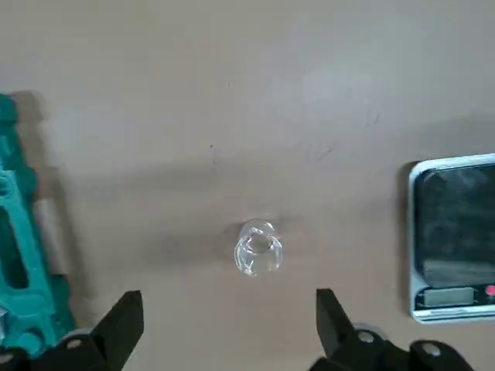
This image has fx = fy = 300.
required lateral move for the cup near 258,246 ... Right.
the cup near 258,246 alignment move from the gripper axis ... 20 mm right and 43 mm down.
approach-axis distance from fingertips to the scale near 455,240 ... 180 mm.
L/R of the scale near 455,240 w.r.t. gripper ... Right.
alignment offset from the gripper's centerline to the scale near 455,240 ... 243 mm right and 28 mm down.
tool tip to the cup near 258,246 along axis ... 207 mm.
